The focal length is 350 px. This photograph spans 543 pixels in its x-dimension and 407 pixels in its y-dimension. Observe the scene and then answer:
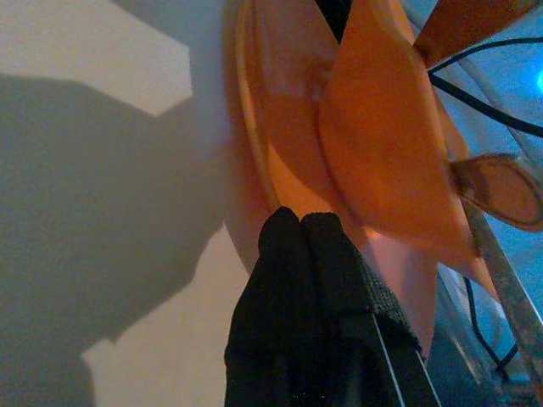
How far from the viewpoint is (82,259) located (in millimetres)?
84

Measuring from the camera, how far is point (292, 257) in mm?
71

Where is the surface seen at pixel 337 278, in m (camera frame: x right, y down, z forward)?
(0.012, 0.015, 0.067)

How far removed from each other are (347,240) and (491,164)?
59mm

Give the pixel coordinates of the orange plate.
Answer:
(280, 153)

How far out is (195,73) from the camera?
0.437 ft

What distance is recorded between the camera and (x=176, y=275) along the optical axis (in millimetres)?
100

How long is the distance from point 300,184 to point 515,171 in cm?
8.1

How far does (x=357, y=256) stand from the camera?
0.075 meters

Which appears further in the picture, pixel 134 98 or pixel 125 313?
pixel 134 98

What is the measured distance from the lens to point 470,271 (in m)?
0.120

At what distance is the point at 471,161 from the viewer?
0.109m

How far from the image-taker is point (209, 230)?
0.371 feet

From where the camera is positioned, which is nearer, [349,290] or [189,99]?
[349,290]

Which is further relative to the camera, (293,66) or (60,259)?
(293,66)

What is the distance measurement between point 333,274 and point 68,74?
9.3 centimetres

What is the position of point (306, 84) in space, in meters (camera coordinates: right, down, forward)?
(0.016, -0.062, 0.180)
